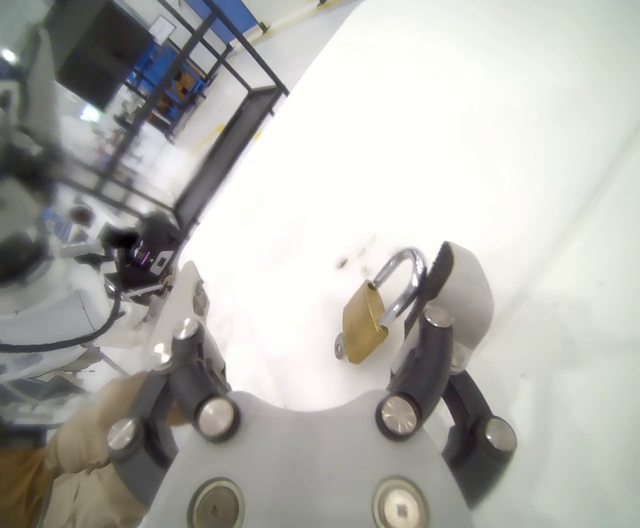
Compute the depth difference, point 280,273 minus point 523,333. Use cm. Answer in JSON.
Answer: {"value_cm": 12.6}
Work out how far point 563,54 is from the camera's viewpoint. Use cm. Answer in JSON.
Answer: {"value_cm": 15.3}
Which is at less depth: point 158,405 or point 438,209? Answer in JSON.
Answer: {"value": "point 158,405"}
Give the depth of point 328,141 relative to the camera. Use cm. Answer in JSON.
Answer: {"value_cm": 28.5}
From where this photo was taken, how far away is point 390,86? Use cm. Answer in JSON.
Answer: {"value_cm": 25.5}
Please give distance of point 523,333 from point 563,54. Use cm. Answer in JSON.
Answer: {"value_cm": 20.1}
